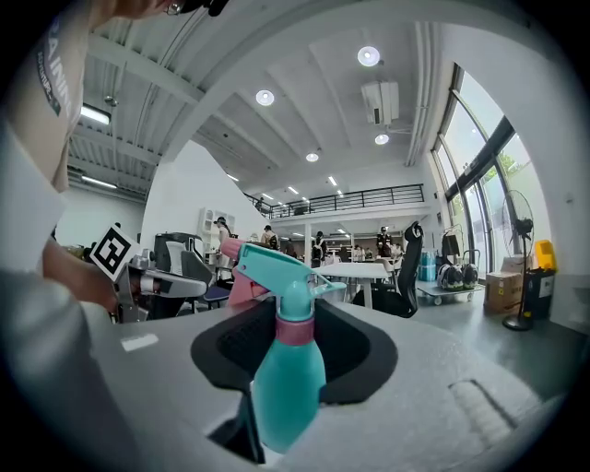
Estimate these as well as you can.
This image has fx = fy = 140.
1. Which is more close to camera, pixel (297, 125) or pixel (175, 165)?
Pixel (175, 165).
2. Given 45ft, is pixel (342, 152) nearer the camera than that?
yep
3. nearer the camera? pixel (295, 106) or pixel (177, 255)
It's pixel (177, 255).
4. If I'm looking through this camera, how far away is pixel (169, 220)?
Estimated at 7.8ft.
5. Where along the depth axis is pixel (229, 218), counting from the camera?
Depth: 12.1ft.
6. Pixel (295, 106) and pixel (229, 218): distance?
Roughly 14.3ft.
